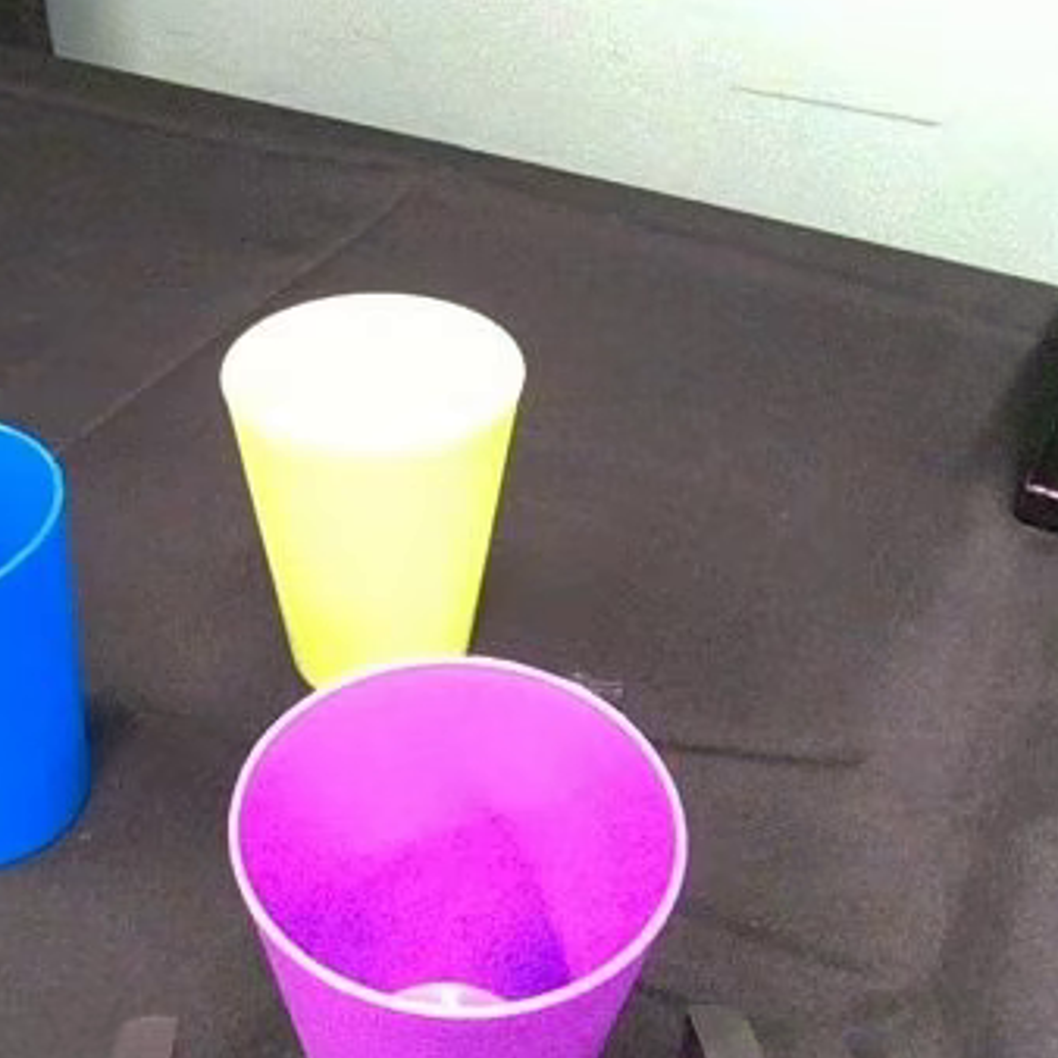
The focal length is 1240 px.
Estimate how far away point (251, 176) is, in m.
0.53
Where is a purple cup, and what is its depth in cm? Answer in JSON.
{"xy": [455, 834], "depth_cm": 21.8}
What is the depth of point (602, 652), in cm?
31.4
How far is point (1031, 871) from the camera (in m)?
0.26
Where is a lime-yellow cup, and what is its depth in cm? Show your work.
Location: (374, 402)
Edges: (258, 510), (509, 444)
Size in pixels = sqrt((509 - 258)^2 + (510 - 444)^2) = 260 px
Actual size ≈ 5.4 cm
Depth = focal length * actual size / size in pixels = 1240 * 5.4 / 260 = 25.8 cm
